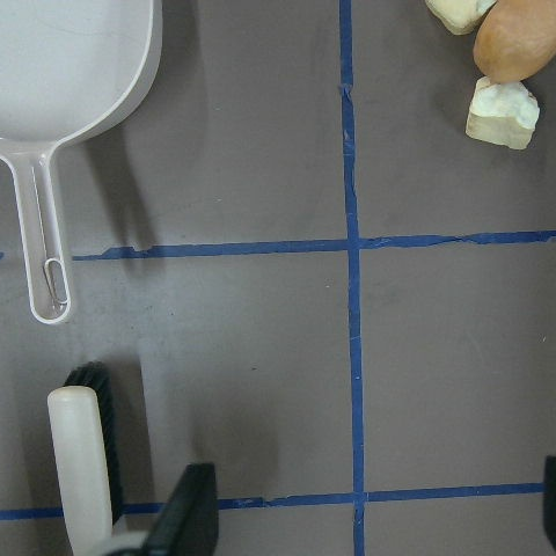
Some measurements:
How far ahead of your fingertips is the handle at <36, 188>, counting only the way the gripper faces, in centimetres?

25 cm

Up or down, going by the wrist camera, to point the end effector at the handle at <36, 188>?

up

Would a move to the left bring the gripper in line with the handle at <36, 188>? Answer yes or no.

yes

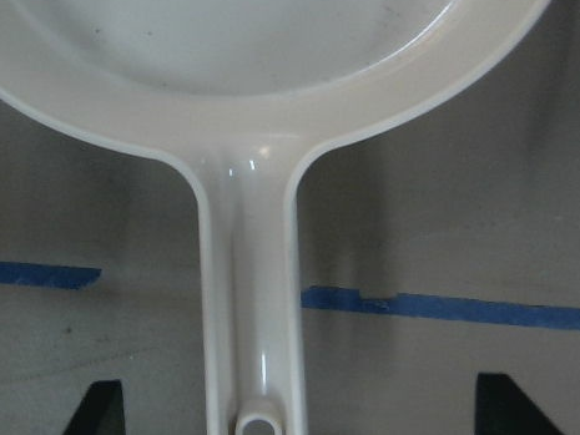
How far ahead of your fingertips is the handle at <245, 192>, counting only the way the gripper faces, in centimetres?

5 cm

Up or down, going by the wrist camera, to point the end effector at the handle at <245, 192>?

up

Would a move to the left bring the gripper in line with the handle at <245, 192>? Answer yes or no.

yes

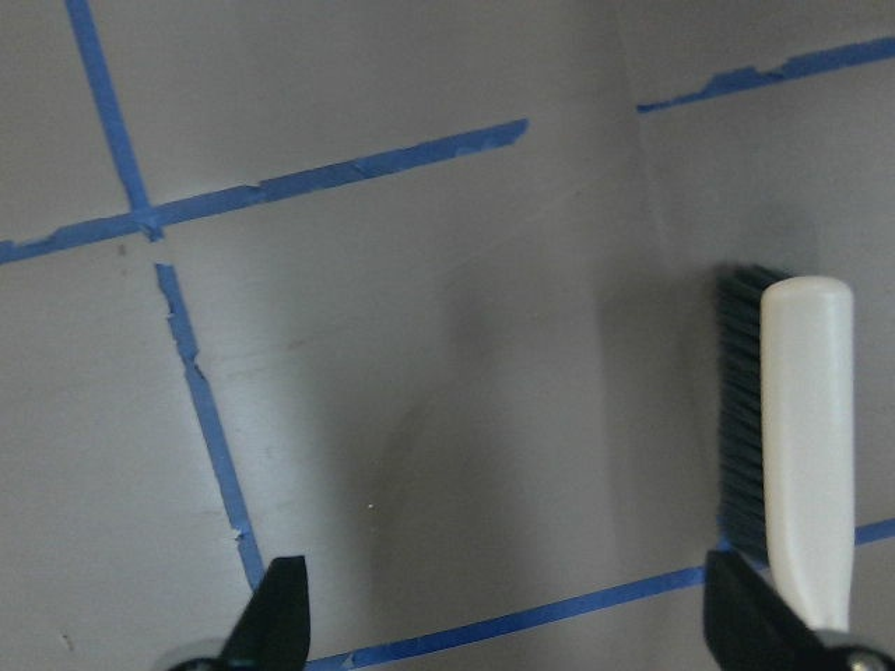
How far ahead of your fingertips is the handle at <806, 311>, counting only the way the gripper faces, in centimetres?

11 cm

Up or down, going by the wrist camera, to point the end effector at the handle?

up

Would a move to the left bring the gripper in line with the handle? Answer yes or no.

no

